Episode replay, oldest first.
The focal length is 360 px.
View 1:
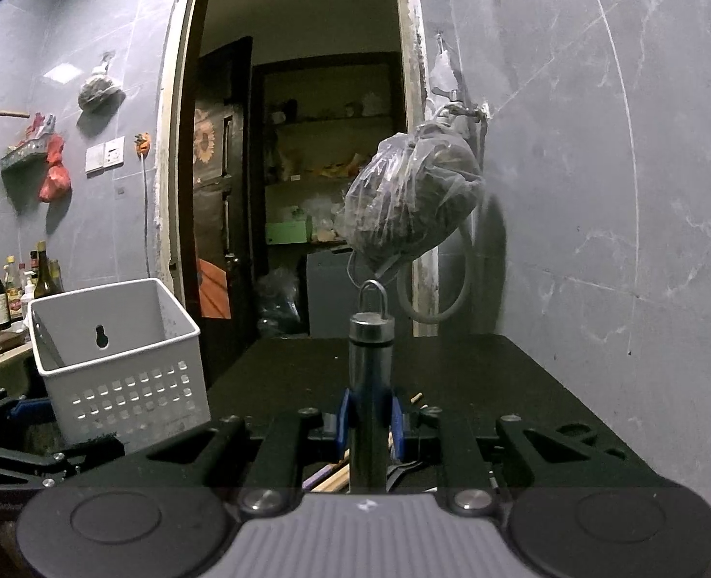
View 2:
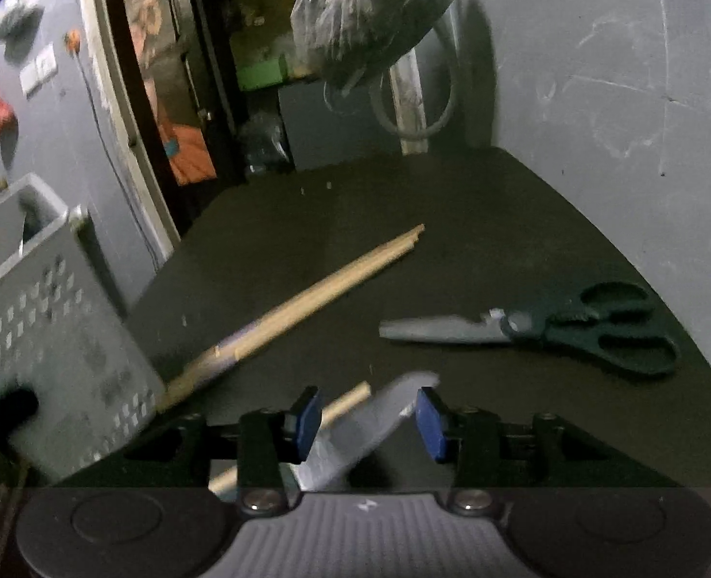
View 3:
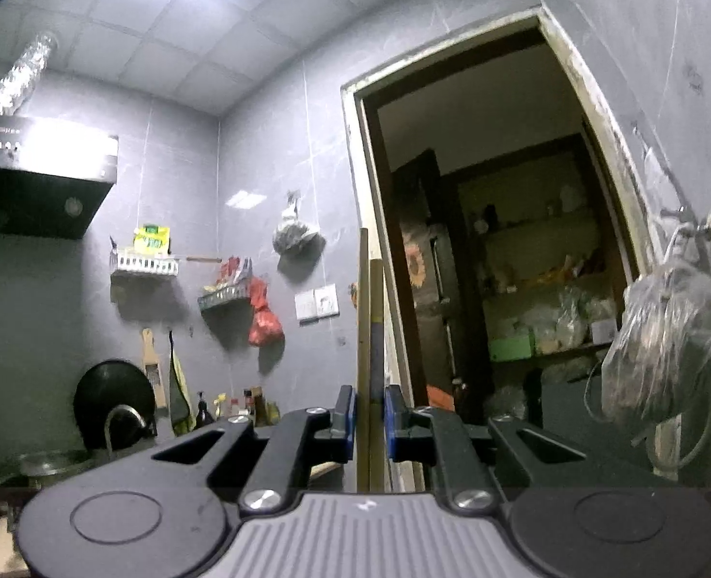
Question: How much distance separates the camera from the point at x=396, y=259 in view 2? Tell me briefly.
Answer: 29.9 centimeters.

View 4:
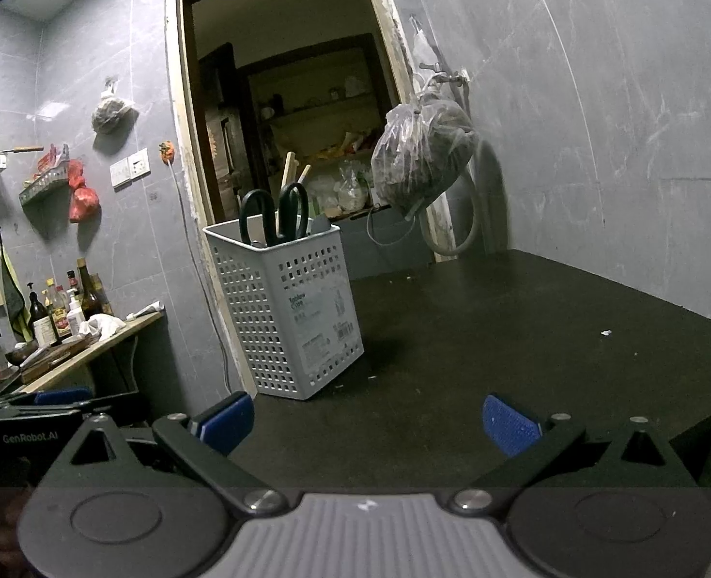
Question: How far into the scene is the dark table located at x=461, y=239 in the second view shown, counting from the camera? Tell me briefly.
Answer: Estimated at 30.7 centimeters.

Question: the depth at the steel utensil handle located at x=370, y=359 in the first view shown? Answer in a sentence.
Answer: Its depth is about 11.4 centimeters.

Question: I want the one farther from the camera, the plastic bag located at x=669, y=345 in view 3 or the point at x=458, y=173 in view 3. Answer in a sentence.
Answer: That's the point at x=458, y=173 in view 3.

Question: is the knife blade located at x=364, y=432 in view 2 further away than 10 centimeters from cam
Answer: Yes.

